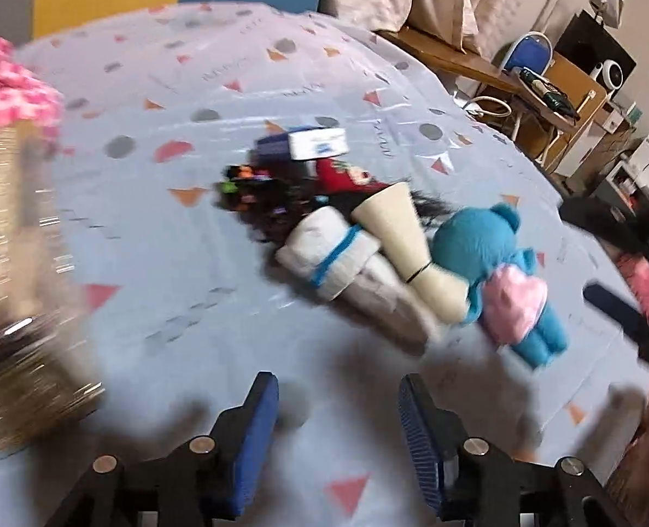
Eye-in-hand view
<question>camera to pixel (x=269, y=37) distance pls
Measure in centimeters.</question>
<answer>41.9</answer>
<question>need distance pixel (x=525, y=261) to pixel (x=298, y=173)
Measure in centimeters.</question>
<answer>20.5</answer>
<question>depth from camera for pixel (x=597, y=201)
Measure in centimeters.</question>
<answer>12.2</answer>
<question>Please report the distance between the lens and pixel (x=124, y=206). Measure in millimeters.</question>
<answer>235</answer>
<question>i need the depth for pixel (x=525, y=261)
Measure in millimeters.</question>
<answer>252</answer>
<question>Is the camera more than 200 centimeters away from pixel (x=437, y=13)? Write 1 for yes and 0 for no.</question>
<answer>0</answer>
